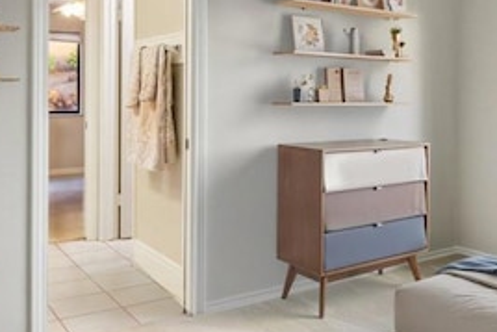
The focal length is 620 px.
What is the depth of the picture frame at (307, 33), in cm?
394.1
